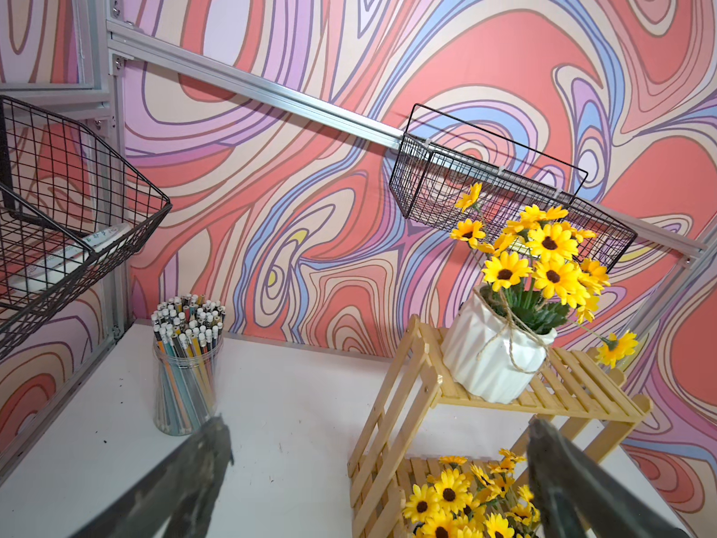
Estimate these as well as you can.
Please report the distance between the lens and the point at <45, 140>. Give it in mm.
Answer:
381 mm
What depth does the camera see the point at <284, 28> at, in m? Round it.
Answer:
0.45 m
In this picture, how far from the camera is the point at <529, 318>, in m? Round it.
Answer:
0.26 m
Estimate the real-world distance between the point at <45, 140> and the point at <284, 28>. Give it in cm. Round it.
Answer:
34 cm
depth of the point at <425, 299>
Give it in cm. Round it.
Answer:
70 cm
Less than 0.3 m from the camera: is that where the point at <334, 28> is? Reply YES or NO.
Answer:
NO
